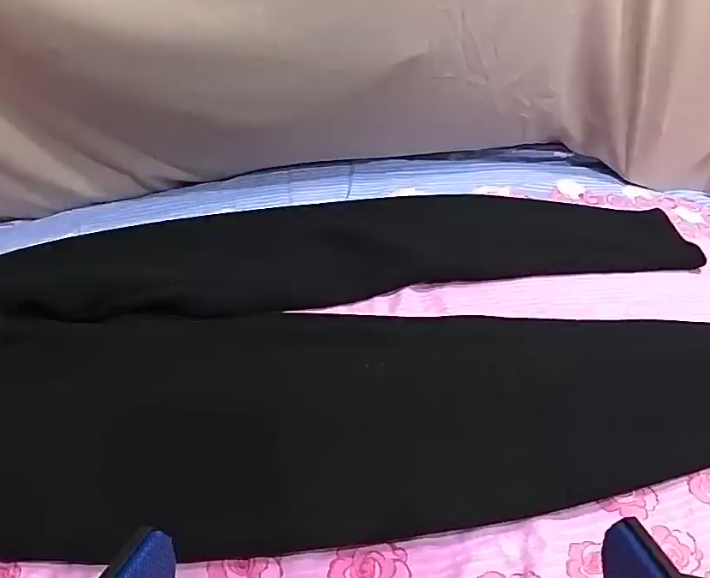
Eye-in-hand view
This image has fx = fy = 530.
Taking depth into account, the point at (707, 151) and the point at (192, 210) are 641 millimeters apart.
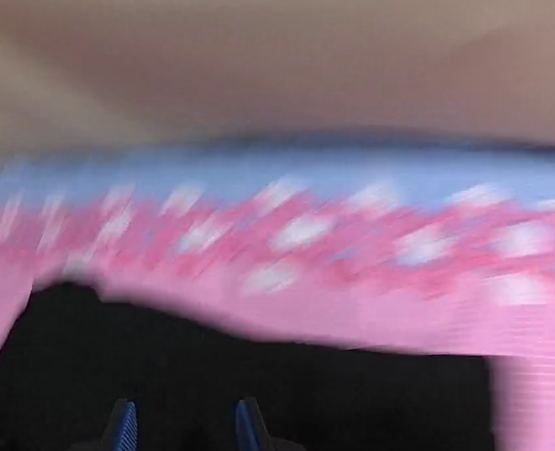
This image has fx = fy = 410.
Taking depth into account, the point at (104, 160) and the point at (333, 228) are 332 millimeters apart.
